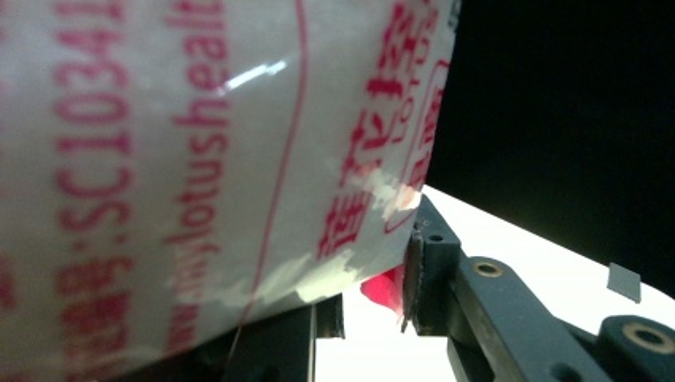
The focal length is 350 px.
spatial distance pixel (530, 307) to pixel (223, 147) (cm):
5.9
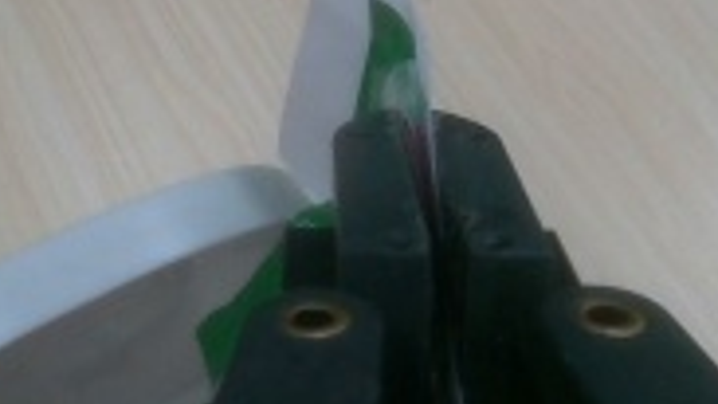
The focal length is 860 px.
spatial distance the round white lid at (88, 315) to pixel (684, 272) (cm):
30.0
